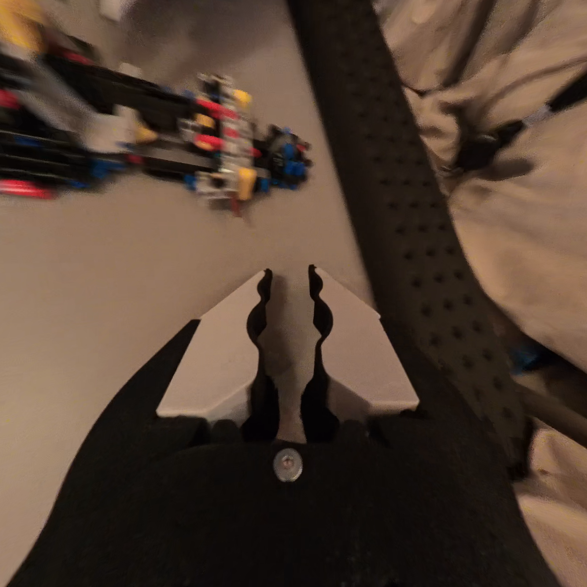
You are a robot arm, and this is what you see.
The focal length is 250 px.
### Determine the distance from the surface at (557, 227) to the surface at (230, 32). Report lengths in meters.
0.303 m

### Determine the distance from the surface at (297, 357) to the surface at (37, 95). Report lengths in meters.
0.182 m

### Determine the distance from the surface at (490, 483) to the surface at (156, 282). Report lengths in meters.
0.160 m

